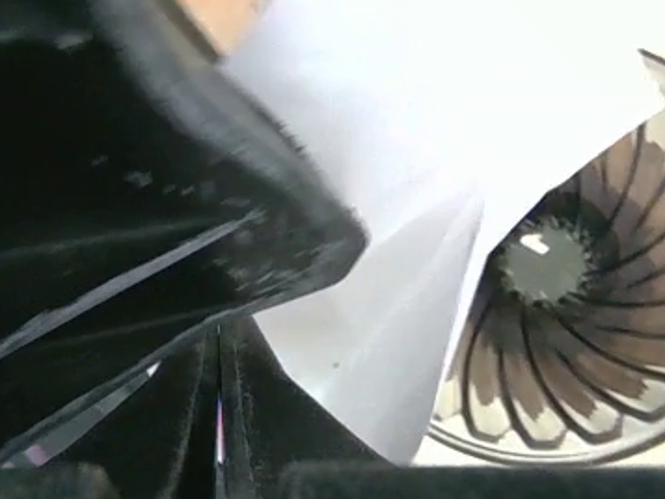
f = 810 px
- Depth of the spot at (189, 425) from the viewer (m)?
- 0.089 m.
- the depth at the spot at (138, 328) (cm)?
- 10.3 cm.
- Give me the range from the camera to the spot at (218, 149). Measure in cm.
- 8.4 cm.
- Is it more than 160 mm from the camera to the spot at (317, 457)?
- No.
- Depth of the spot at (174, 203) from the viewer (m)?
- 0.090 m.
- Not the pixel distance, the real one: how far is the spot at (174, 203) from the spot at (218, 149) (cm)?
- 0.9 cm.
